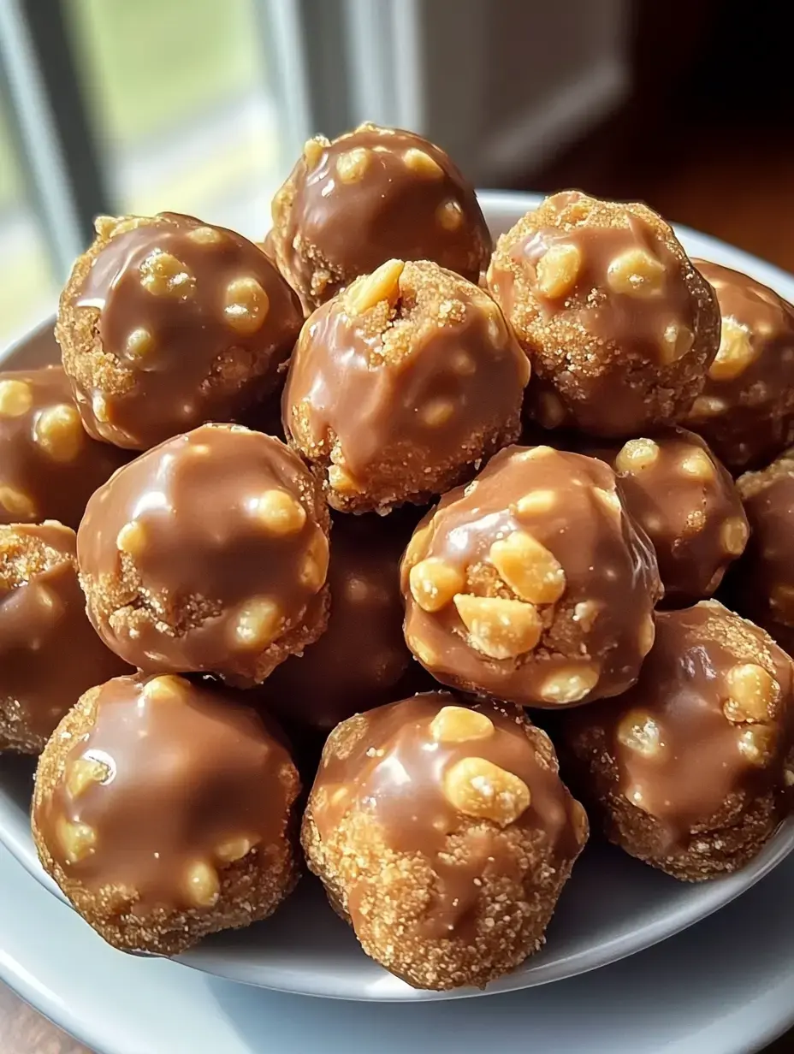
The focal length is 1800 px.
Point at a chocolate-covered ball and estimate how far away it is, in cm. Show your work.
Pixel: (441, 837)
Edge pixels: (404, 700), (486, 982)
Size in pixels = sqrt((486 - 404)^2 + (982 - 700)^2) = 294 px
Real size ≈ 3.8 cm
Distance = focal length * real size / size in pixels = 1800 * 3.8 / 294 = 23.3 cm
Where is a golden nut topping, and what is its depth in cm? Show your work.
Pixel: (499, 625)
Edge pixels: (454, 605), (539, 639)
Size in pixels = sqrt((539 - 454)^2 + (639 - 605)^2) = 92 px
Real size ≈ 1.2 cm
Distance = focal length * real size / size in pixels = 1800 * 1.2 / 92 = 23.5 cm
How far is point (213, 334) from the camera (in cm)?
25.7
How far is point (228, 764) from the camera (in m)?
0.238
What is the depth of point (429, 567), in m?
0.237
